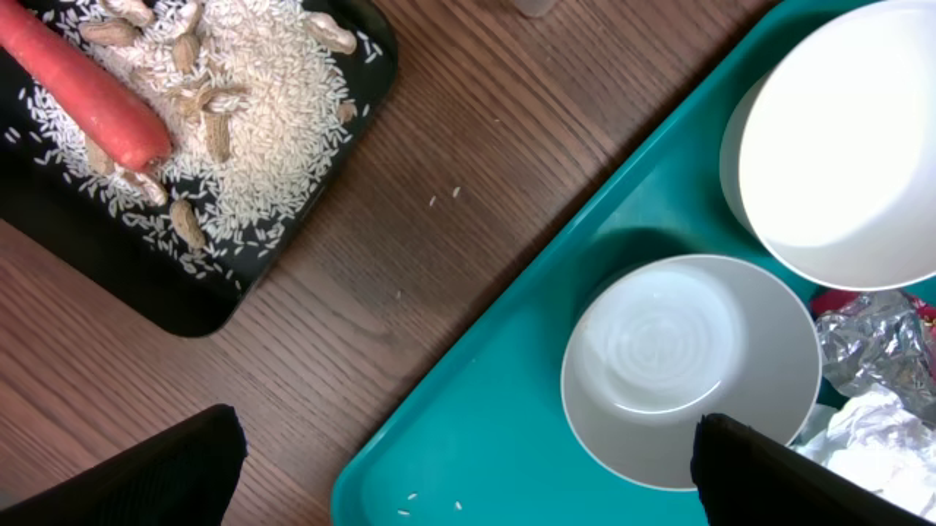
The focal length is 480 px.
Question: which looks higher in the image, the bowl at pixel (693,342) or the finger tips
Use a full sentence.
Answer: The bowl at pixel (693,342) is higher in the image.

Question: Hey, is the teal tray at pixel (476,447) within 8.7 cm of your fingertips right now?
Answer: No.

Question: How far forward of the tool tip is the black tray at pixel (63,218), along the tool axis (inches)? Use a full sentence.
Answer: Along the gripper's pointing direction, the black tray at pixel (63,218) lies ahead of the fingertips by 6.8 in.

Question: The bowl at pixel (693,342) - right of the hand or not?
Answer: Yes.

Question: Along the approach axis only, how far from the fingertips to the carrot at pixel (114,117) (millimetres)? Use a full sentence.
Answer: Along the tool axis, the carrot at pixel (114,117) sits beyond the tool tip by 162 mm.

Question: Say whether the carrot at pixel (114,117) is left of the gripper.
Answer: Yes.

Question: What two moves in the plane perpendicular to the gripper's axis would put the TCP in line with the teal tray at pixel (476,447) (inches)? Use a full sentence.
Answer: To line the gripper up with the teal tray at pixel (476,447) in its own frame, it should move 0.2 in to the right and 6.1 in down.

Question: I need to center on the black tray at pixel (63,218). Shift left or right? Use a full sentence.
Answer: In the photo, the black tray at pixel (63,218) is found to the left of the gripper.

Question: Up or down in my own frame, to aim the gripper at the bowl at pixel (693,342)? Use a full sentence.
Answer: In the gripper's frame, pointing straight at the bowl at pixel (693,342) requires the gripper to move down.

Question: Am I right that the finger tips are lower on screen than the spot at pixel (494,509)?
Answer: No.

